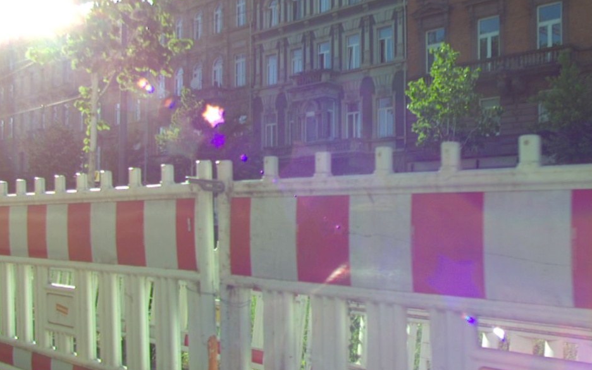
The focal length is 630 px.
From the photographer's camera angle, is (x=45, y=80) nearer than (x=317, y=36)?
No

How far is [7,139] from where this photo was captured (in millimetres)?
67589

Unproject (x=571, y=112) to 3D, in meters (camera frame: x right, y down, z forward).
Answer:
(9.69, -2.45, 22.14)

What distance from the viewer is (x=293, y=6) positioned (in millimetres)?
1905

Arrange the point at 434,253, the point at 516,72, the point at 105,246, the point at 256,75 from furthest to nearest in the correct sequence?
the point at 256,75 > the point at 516,72 > the point at 105,246 > the point at 434,253

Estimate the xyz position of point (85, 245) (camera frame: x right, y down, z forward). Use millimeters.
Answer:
(-8012, 2251, 24108)

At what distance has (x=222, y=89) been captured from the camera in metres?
49.5

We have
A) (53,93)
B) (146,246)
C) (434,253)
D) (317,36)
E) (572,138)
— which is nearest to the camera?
(317,36)

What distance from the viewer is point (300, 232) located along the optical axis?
99.5ft

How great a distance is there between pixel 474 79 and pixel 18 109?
59577 millimetres

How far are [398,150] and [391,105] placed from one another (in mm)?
2411

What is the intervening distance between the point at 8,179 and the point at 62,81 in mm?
10444

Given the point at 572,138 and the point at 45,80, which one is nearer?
the point at 572,138

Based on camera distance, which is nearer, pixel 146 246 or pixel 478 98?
pixel 478 98

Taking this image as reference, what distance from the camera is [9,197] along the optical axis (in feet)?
184

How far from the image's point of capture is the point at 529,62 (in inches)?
1099

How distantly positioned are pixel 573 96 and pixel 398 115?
1151 centimetres

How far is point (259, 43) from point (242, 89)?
135 ft

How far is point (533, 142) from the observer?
2357 cm

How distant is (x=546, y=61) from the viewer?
90.0 ft

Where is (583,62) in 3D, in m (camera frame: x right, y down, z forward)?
(12.45, -5.14, 27.25)

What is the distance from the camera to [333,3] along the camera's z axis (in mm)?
1833

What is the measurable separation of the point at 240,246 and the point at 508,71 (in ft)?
50.2
